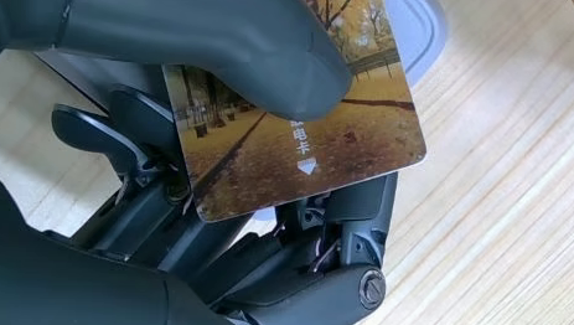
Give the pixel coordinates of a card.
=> x=363, y=130
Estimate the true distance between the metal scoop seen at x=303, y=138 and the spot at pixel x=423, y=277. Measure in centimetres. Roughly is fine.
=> I can't answer that: there isn't a metal scoop in the photo.
